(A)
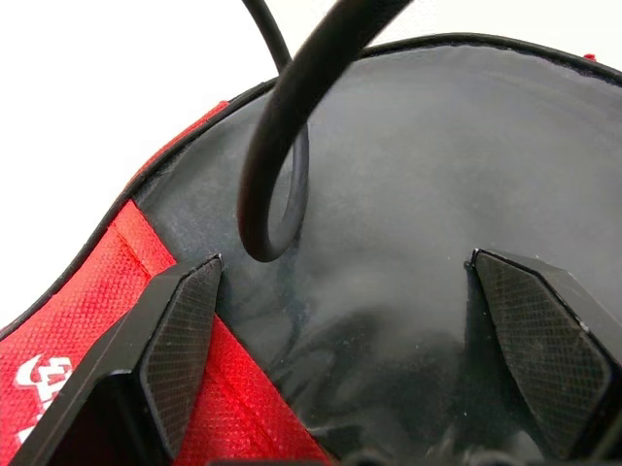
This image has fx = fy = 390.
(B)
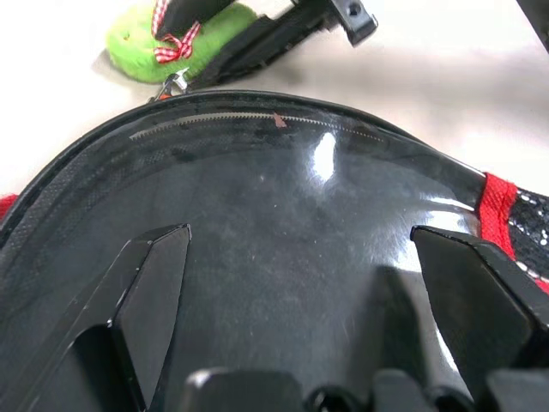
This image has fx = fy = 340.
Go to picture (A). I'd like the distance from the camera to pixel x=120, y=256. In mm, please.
approx. 103 millimeters
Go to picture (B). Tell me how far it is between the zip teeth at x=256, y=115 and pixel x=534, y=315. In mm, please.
approx. 108 millimeters
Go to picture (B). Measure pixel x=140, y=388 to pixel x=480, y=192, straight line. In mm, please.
approx. 126 millimeters
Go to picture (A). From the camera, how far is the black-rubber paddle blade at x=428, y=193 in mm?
approx. 116 millimeters
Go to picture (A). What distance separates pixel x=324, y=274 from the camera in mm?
approx. 104 millimeters
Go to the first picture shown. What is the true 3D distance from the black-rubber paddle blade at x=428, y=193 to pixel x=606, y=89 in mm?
approx. 80 millimeters
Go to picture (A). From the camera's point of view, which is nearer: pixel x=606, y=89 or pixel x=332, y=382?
pixel x=332, y=382
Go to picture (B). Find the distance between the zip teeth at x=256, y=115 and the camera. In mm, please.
approx. 135 millimeters
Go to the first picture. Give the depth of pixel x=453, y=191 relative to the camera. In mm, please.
approx. 117 millimeters
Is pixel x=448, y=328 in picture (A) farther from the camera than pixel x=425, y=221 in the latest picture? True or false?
false
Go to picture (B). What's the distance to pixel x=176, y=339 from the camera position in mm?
approx. 92 millimeters
